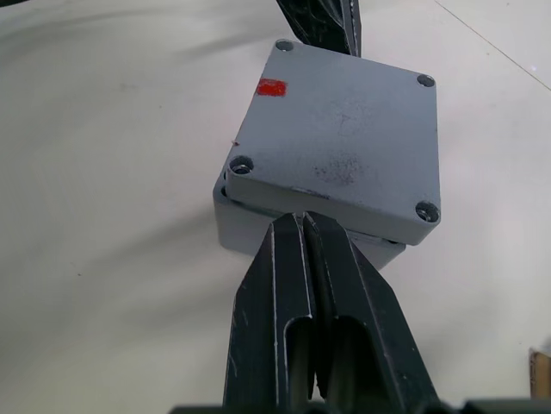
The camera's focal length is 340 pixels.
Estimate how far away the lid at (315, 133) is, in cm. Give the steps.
Real span ≈ 6.7 cm
Edge pixels: (246, 117), (438, 164)
Span in the image = √((438 − 246)² + (164 − 117)²) = 198 px
Distance = focal length × real span / span in the image = 340 × 6.7 / 198 = 11.5 cm
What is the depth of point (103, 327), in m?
0.13
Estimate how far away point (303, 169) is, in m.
0.11
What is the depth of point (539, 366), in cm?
13.4
